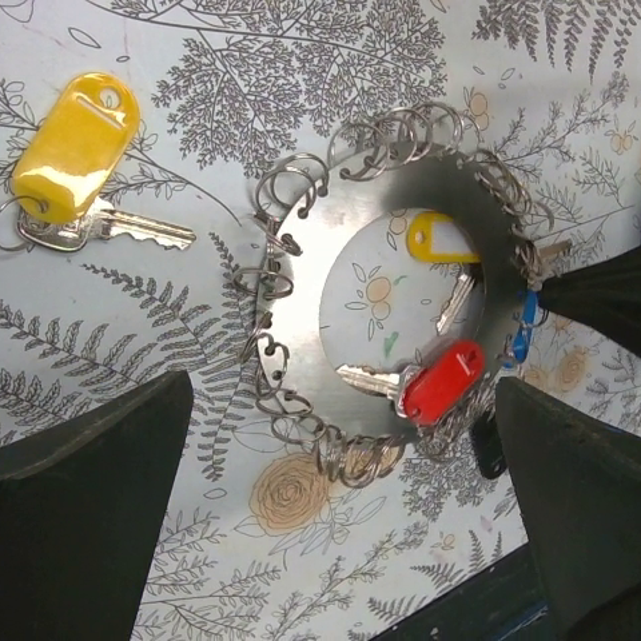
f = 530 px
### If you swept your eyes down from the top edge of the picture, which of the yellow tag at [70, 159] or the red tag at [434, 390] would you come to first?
the yellow tag

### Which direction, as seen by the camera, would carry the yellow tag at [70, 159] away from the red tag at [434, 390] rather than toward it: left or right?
left

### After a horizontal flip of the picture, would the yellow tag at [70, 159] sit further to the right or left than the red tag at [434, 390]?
right

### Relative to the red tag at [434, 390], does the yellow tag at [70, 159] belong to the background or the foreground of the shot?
the foreground

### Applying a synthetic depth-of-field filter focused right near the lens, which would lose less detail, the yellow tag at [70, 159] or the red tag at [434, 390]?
the yellow tag

